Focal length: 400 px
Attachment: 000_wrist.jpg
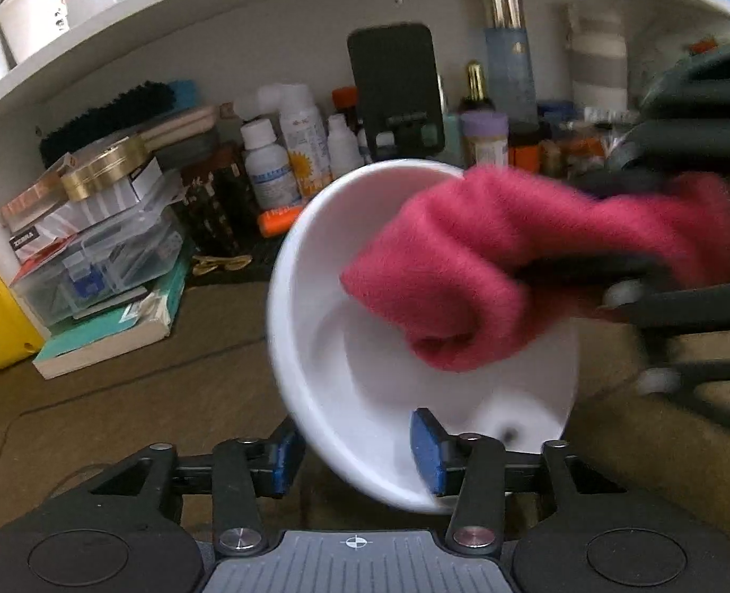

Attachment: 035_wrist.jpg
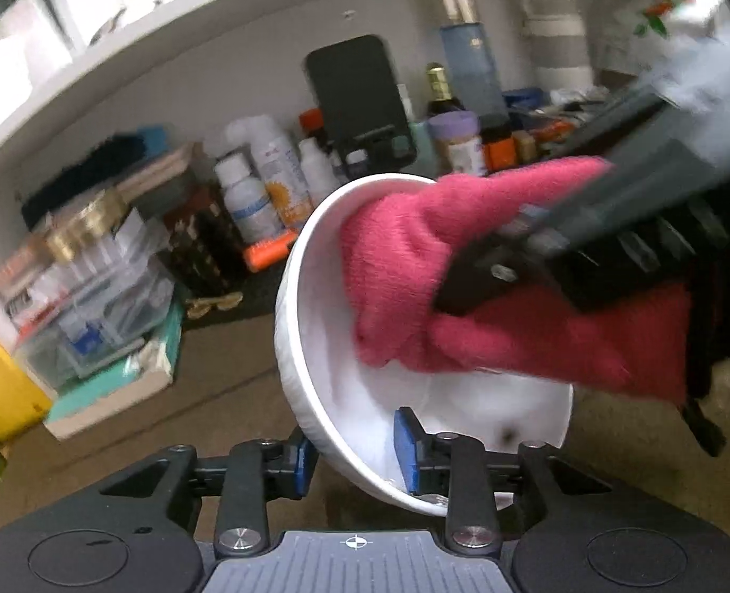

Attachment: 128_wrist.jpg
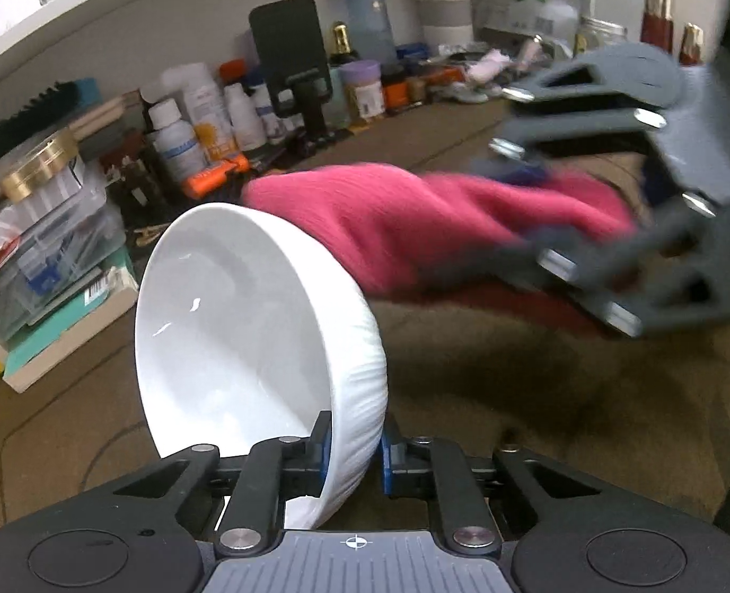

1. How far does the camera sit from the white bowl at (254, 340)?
Close to 15.7 cm.
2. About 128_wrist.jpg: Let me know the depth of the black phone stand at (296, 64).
Estimated at 32.6 cm.
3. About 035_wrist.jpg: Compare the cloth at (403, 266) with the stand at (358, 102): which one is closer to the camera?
The cloth, by the look of it.
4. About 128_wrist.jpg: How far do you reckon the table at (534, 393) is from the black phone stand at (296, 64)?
Estimated: 33.8 cm.
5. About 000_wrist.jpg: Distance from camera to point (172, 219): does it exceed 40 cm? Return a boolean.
False
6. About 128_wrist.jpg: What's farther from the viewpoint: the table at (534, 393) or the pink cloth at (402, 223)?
That's the table.
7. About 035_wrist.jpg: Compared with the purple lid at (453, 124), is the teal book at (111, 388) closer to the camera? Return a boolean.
True
